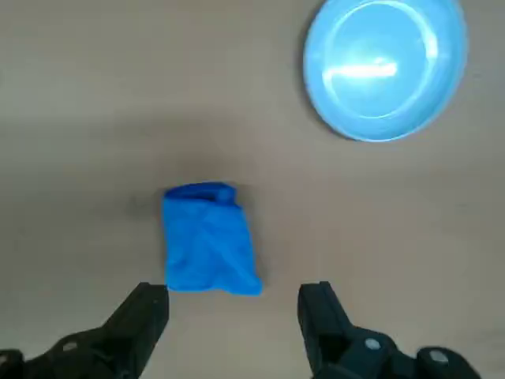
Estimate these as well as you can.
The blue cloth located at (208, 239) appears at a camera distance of 41.5 cm.
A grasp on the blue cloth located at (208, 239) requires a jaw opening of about 11.7 cm.
